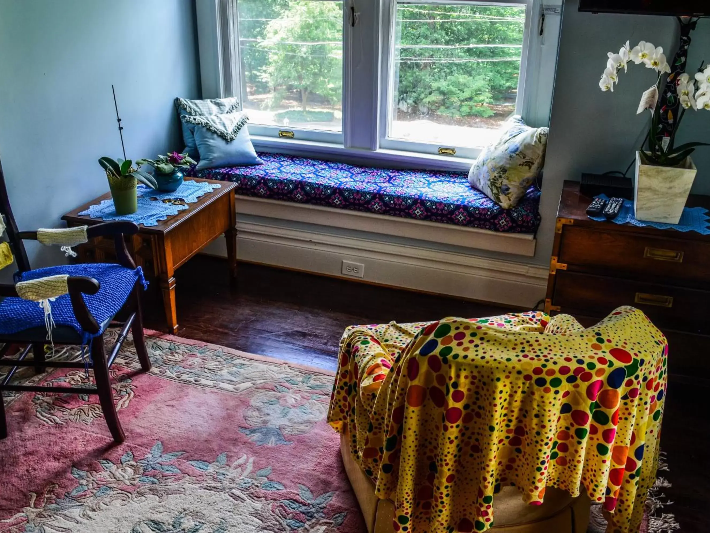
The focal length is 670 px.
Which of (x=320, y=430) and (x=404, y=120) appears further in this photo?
(x=404, y=120)

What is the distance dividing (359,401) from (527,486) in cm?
51

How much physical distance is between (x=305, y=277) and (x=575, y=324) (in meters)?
2.04

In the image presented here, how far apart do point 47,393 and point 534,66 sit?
2.66 meters

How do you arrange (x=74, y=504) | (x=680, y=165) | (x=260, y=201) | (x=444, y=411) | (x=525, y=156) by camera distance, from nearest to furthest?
1. (x=444, y=411)
2. (x=74, y=504)
3. (x=680, y=165)
4. (x=525, y=156)
5. (x=260, y=201)

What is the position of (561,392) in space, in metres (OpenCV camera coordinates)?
(0.44, 0.27, 1.45)

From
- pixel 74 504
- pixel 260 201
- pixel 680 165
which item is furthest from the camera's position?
pixel 260 201

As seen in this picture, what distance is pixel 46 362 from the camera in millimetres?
2237

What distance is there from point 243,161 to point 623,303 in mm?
2131

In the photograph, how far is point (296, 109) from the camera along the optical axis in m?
3.95

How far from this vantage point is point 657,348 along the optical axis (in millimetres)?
1562

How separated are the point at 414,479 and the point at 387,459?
0.26 ft

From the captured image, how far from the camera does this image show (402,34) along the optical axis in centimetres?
357

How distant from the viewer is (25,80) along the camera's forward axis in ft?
9.07

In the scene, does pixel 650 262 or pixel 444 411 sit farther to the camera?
pixel 650 262

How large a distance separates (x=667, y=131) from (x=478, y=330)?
161 centimetres

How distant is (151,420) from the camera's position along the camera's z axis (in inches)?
97.0

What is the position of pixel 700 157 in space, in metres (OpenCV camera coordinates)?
(1.44, -0.45, 2.84)

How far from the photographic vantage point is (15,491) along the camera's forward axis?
2116 mm

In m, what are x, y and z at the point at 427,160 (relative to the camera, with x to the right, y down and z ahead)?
(0.39, -0.57, 3.67)

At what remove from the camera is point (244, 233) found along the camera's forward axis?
12.4 ft

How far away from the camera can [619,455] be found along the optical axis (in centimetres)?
158

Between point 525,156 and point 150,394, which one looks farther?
point 525,156
